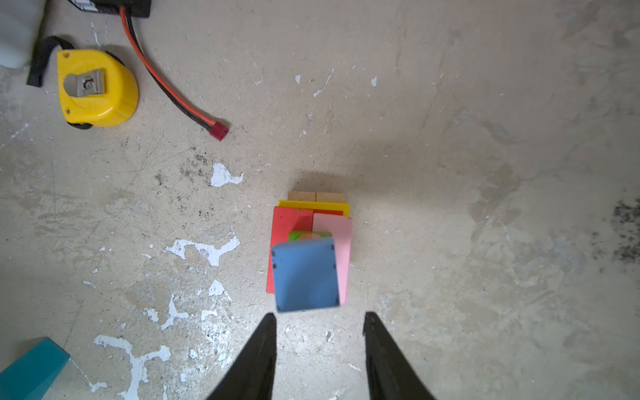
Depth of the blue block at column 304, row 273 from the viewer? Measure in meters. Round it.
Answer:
0.11m
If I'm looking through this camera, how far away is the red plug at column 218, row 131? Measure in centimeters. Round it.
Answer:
20cm
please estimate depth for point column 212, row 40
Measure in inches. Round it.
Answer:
8in
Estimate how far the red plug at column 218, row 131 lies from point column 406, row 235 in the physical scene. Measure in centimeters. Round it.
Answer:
19cm
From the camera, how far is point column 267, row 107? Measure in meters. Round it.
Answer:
0.21m
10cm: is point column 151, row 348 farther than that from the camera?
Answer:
yes
